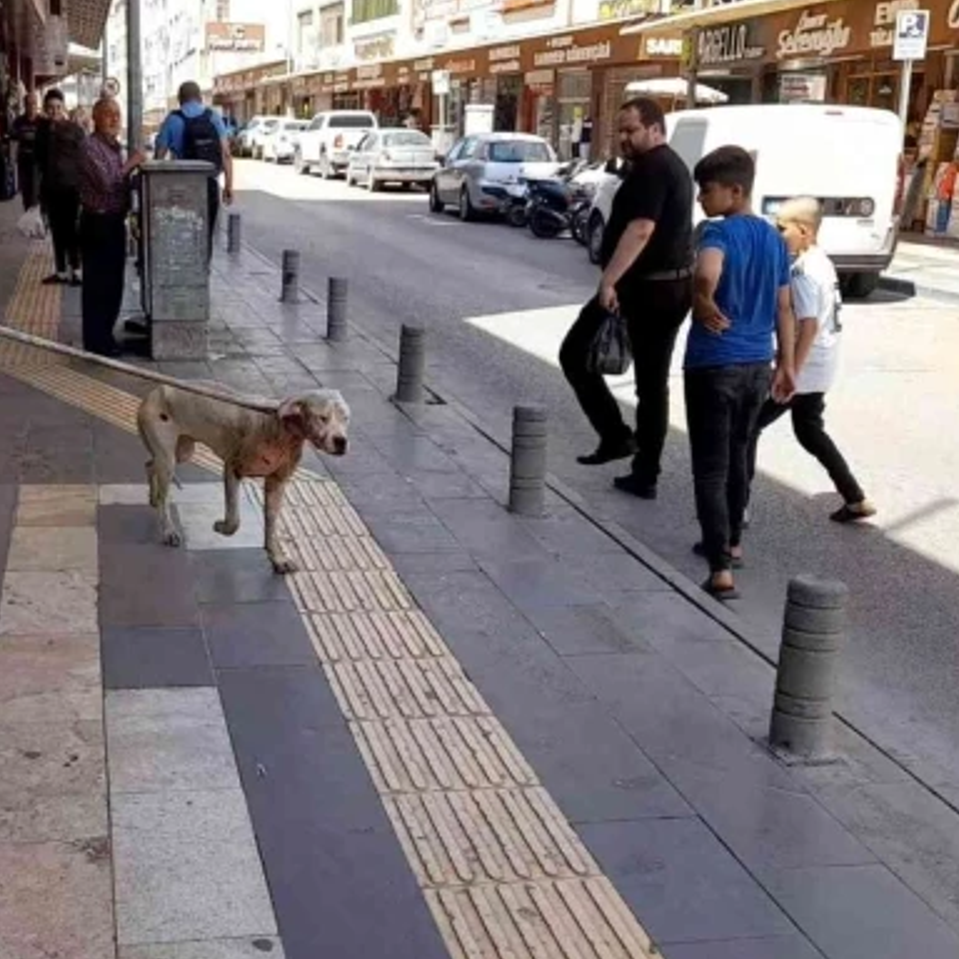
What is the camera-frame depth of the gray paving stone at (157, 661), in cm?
472.3
